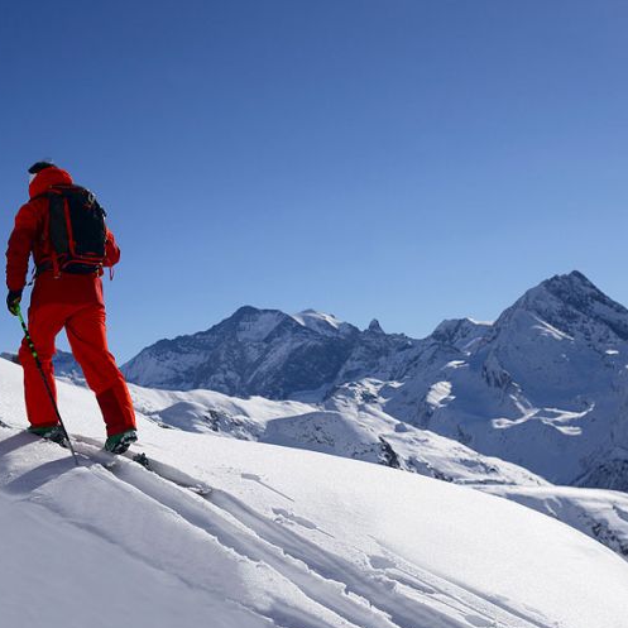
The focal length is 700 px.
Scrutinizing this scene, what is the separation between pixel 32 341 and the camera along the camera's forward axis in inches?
240

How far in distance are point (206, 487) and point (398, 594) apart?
189 cm

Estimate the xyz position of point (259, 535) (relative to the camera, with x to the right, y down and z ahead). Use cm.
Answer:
(-41, 168, 528)

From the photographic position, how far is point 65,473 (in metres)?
5.06

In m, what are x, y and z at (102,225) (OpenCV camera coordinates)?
(-1.94, -0.81, 6.35)

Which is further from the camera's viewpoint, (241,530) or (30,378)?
(30,378)

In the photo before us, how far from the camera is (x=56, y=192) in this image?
6.11 metres

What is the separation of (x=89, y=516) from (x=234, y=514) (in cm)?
129

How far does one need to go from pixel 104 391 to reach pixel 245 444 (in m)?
3.76

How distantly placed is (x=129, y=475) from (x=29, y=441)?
955 millimetres

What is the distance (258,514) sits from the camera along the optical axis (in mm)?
5573

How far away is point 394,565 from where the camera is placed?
556 centimetres

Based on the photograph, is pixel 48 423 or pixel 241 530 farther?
pixel 48 423

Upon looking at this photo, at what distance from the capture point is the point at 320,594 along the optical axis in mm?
4466

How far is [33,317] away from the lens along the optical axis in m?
6.14

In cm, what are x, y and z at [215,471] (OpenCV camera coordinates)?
(-98, 157, 691)

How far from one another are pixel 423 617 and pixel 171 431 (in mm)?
6064

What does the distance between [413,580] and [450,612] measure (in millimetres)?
501

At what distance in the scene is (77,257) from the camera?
6.13 metres

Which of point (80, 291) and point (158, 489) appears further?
point (80, 291)

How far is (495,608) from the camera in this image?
550 cm
